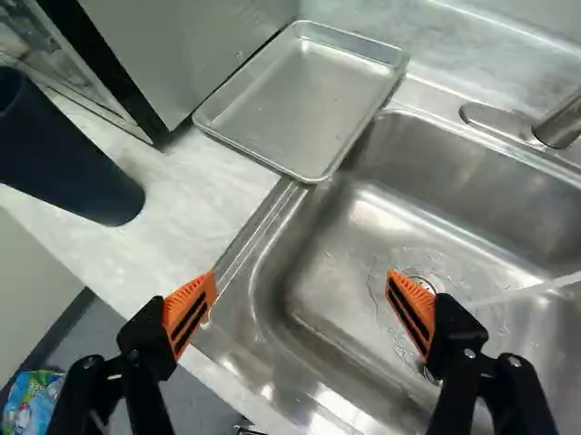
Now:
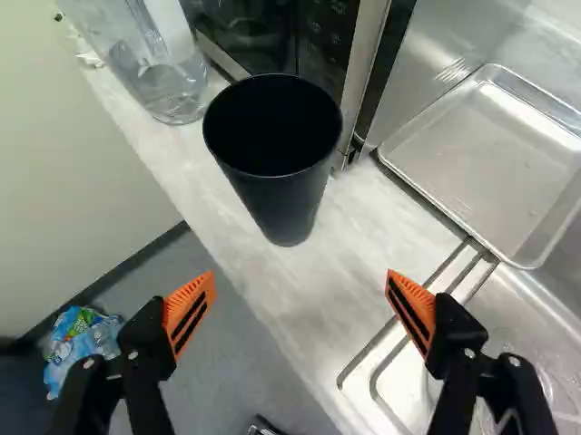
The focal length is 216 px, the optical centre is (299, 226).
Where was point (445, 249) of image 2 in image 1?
[267, 187]
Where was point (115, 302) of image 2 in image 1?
[66, 356]
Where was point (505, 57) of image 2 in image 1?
[310, 12]
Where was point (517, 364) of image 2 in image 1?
on the gripper
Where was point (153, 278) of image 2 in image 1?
[99, 320]
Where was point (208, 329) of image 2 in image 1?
hidden
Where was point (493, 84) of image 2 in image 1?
[306, 39]
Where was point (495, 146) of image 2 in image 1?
[308, 90]
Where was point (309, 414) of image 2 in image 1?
hidden
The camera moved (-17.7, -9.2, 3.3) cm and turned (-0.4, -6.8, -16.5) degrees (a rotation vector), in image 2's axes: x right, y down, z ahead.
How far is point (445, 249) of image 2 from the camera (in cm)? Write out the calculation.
In image 1: (267, 187)
Lens distortion: small
Corrected for the turn = (267, 187) rotated by (0.4, 6.8, 16.5) degrees = (305, 182)
Disparity in x = 305 - 445 = -140 px
Pixels from centre = 305 - 299 = 6 px
Depth = (focal length * move right - pixels from centre * move ahead) / disparity = (216 * (-17.7) - 6 * 3.3) / (-140) = (-3823.2 - 19.8) / (-140) = -3843 / (-140) = 27.4 cm
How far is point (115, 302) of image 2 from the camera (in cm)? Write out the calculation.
In image 1: (66, 356)
Lens distortion: too large to triangulate
Estimated depth ~ 103.3 cm
